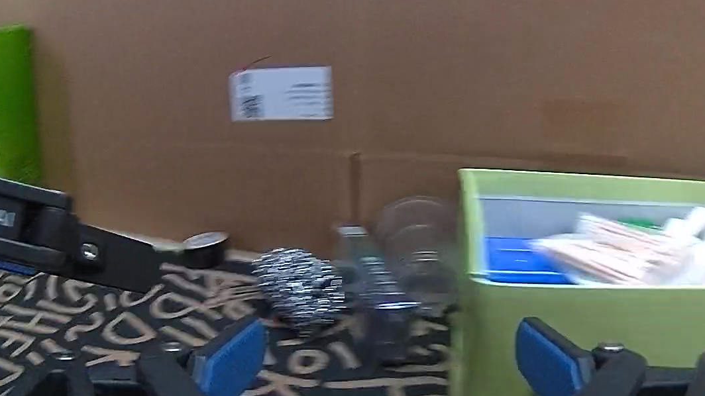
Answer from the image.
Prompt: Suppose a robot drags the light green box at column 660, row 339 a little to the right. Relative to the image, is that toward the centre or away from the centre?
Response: away from the centre

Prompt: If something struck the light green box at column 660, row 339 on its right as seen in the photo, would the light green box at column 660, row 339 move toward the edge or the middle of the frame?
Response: the middle

